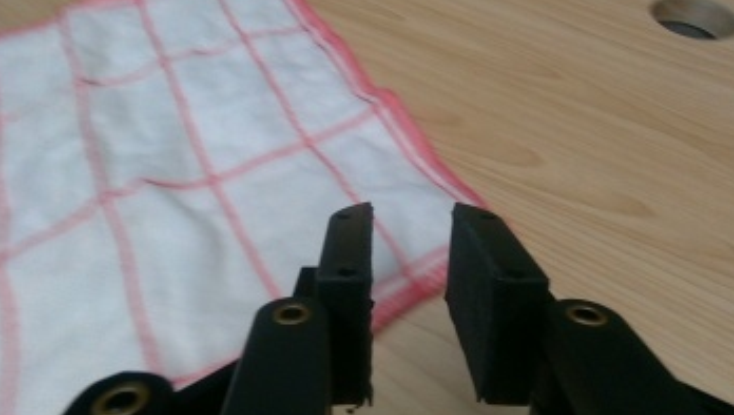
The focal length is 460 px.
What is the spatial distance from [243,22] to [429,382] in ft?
0.774

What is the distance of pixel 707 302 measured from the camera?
0.536ft

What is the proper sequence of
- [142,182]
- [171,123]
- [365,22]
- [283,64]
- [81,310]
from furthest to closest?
[365,22] > [283,64] > [171,123] > [142,182] > [81,310]

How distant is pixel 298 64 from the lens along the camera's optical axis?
0.254 metres

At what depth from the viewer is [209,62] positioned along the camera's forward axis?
25.7 cm

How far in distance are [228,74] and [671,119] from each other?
0.226m

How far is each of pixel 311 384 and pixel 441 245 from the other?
12.9cm

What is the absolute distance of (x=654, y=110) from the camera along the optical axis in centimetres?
22.7

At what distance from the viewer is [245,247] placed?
0.181 metres

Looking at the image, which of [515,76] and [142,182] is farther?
[515,76]

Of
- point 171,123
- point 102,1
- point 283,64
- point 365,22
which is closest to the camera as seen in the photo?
point 171,123

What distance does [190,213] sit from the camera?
192mm

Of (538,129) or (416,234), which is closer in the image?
(416,234)

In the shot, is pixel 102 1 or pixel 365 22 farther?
pixel 102 1

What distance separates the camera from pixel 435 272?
0.172 metres

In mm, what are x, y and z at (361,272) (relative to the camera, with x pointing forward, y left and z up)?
(77, 1, -11)

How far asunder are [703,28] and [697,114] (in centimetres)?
10.5

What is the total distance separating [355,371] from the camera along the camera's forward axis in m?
0.079

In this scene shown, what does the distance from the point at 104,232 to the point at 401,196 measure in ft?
0.405

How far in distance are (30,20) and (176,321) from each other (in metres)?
0.247

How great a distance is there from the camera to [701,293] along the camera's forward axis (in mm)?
165

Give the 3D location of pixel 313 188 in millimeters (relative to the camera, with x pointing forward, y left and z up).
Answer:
(199, 23, 8)

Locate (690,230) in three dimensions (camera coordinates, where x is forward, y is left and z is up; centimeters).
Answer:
(18.3, -13.0, -0.9)
